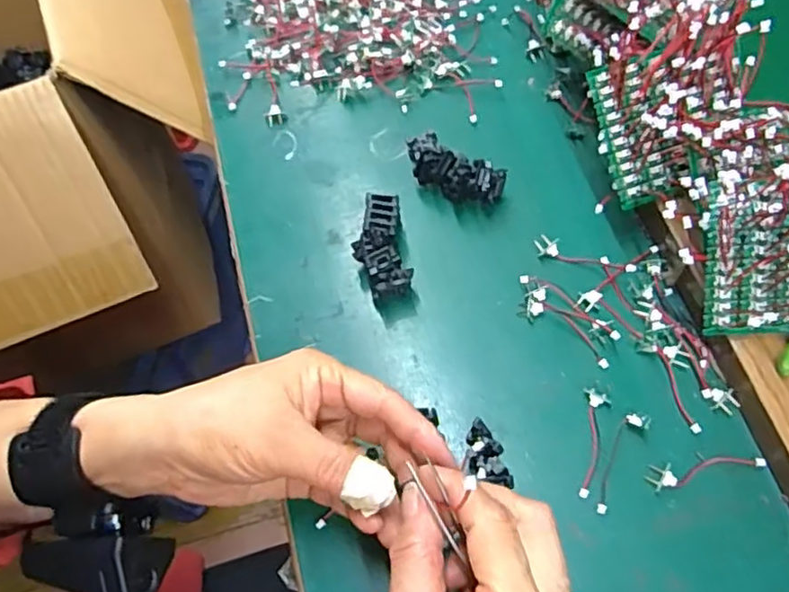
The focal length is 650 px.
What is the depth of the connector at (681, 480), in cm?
34.7
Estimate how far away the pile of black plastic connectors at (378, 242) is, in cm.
40.2
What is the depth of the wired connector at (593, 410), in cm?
35.6
